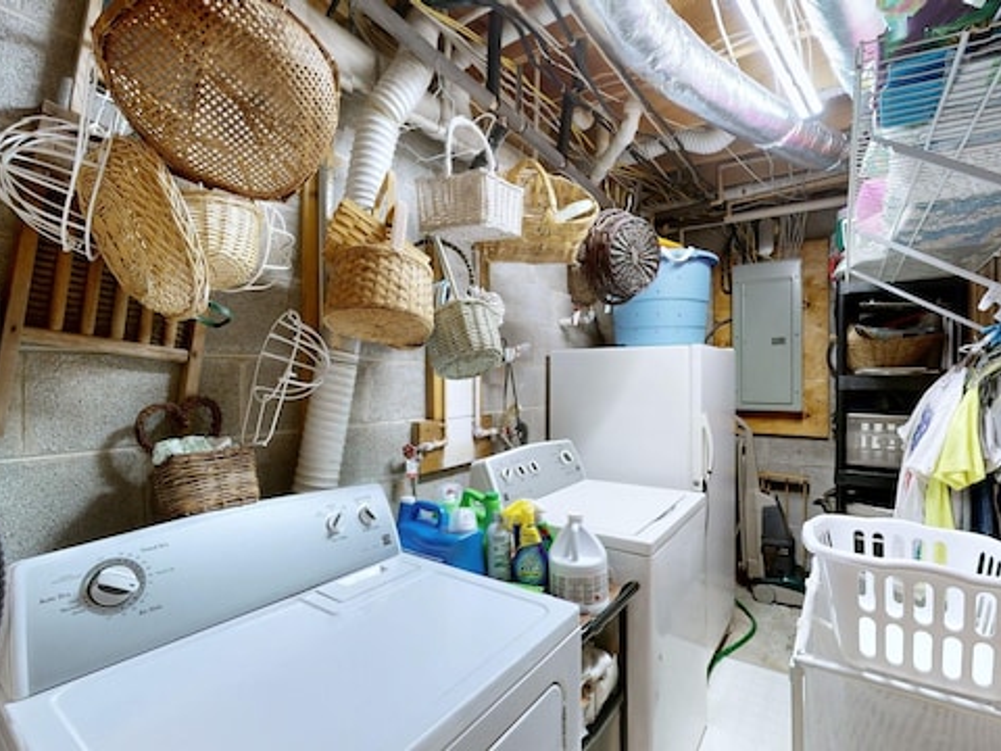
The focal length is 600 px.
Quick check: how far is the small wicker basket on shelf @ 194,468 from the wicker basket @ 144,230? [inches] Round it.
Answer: 20 inches
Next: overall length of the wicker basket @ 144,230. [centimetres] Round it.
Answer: 33 centimetres
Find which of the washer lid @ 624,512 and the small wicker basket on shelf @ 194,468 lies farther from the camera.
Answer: the washer lid
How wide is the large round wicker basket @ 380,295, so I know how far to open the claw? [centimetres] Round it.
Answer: 28 centimetres
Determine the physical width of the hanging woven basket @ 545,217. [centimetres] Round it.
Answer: 31 centimetres
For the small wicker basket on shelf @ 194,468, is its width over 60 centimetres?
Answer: no
